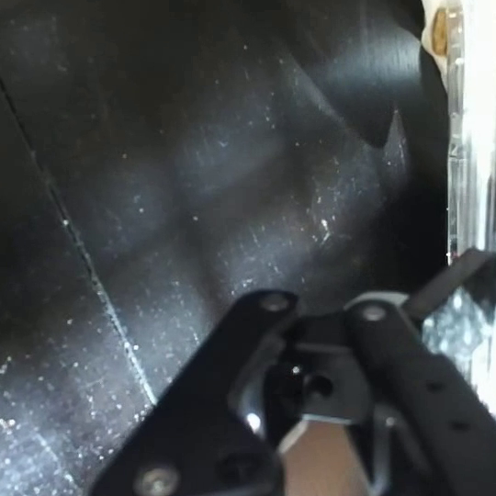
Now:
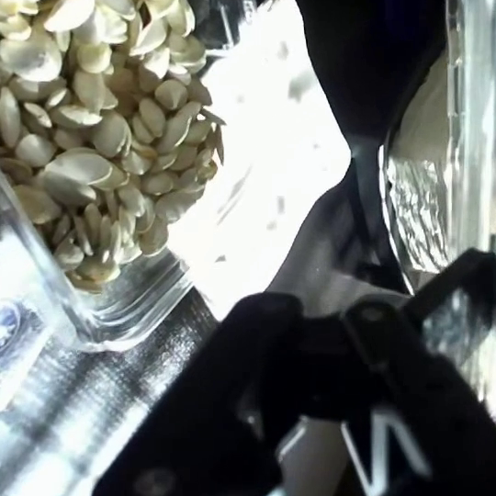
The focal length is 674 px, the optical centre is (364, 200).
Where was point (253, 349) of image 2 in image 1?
on the gripper
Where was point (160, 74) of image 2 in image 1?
out of view
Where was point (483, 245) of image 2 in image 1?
moved
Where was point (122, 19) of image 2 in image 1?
out of view
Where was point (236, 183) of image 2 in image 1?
out of view
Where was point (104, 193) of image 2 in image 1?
out of view
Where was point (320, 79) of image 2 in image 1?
out of view
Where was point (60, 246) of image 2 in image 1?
out of view
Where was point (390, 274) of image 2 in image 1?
out of view
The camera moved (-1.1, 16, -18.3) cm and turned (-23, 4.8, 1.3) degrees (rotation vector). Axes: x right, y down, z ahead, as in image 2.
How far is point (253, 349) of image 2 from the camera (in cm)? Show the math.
Match in image 1: it moves with the camera, so can't triangulate
Depth ≈ 11.0 cm
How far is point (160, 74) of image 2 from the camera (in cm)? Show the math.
Match in image 1: out of view, so can't triangulate
Depth ≈ 28.2 cm
